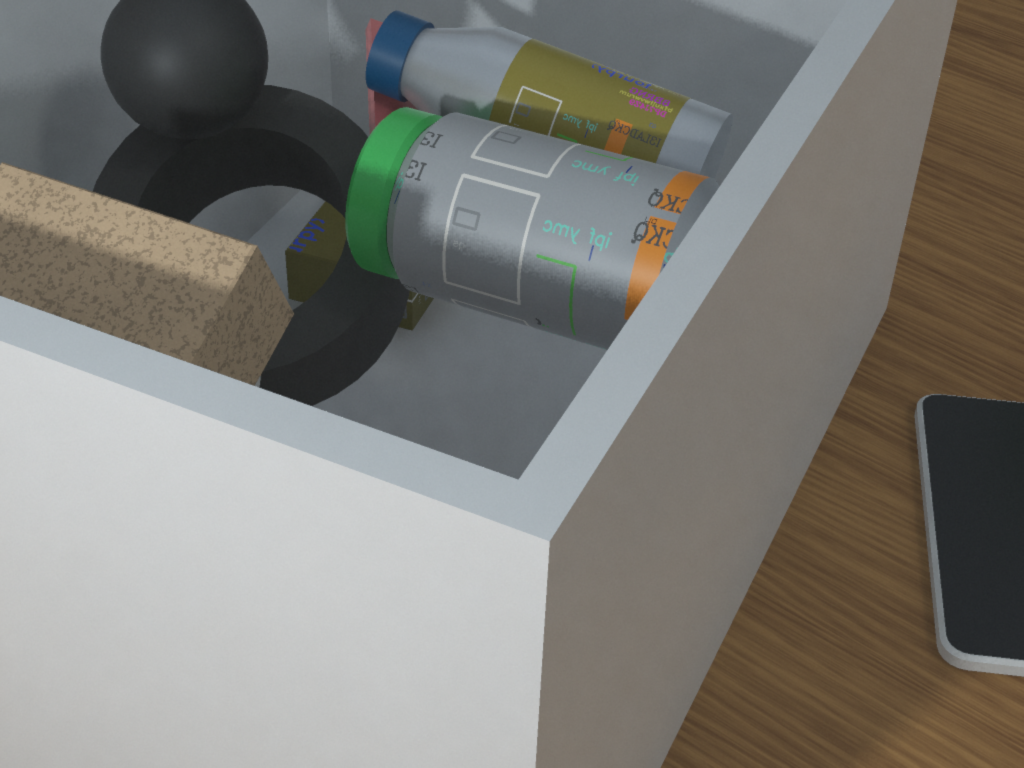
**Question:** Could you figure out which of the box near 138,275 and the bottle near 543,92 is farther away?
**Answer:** the bottle

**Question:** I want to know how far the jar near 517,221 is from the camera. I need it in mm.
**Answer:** 495mm

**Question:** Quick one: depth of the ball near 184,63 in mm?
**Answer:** 532mm

